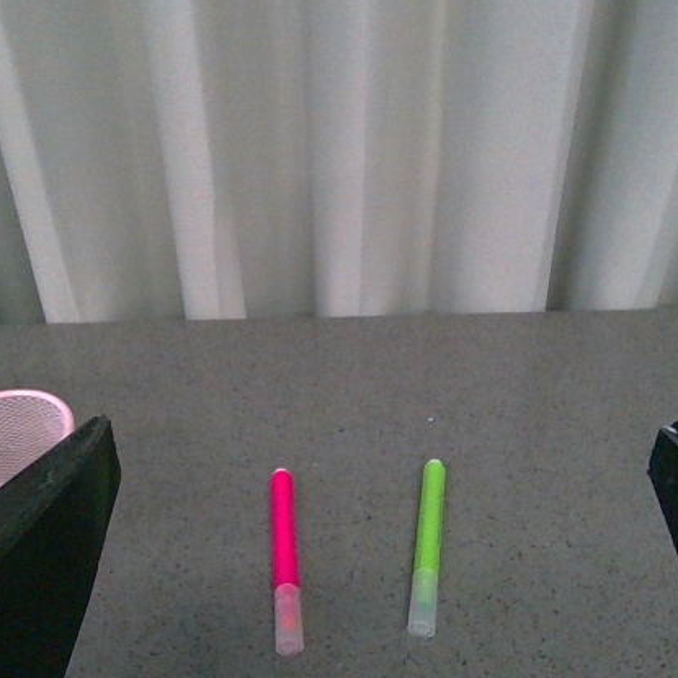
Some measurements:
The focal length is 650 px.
required lateral move for the pink pen seen at x=281, y=486 = left
end effector approach distance the pink pen seen at x=281, y=486 (mm) = 255
the pink pen seen at x=281, y=486 vertical misalignment, end effector frame (mm) = down by 279
